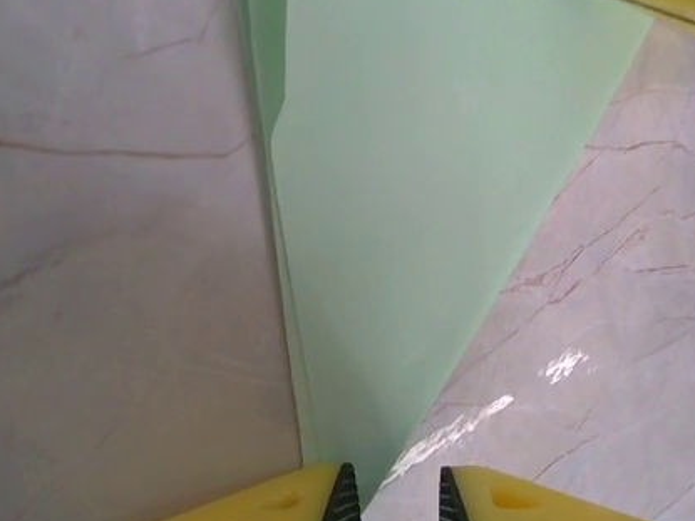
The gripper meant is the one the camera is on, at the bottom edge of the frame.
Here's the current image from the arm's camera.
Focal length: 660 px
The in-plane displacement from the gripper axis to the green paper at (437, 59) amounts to 5mm to the right and 58mm up.
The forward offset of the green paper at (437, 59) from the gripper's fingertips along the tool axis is 17mm.
